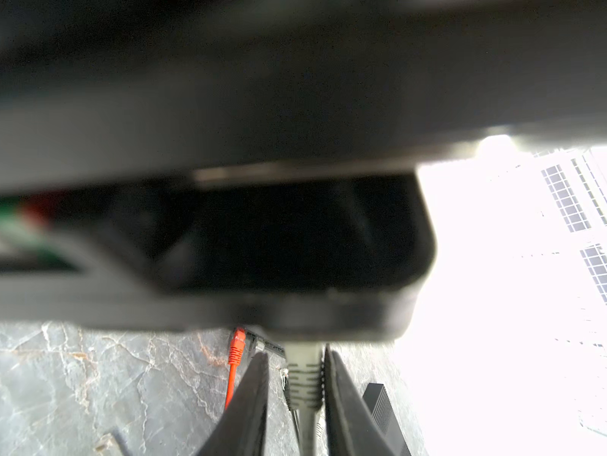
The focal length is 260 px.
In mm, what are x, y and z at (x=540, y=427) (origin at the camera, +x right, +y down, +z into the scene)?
(425, 336, 487)

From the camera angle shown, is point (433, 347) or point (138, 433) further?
point (433, 347)

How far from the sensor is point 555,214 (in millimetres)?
445

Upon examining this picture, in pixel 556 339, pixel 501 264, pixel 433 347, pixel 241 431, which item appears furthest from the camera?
pixel 433 347

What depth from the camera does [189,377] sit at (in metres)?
0.245

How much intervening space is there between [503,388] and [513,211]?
0.341 m

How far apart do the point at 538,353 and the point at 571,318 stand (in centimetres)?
19.5

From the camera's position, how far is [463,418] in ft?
1.811

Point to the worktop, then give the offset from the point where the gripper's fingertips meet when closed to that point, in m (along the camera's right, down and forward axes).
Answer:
(46, 374), offset (-0.175, 0.048, 0.080)

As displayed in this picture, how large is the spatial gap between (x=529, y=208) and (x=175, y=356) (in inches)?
18.62

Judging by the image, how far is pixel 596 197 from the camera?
417 millimetres

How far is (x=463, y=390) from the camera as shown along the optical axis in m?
0.552

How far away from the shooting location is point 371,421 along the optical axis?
0.066 meters

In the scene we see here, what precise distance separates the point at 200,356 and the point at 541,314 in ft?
1.513

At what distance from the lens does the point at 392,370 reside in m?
0.545

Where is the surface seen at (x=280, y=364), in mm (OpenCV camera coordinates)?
(-29, 163, 332)

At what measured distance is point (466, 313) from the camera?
21.51 inches

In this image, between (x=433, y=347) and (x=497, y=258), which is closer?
(x=497, y=258)
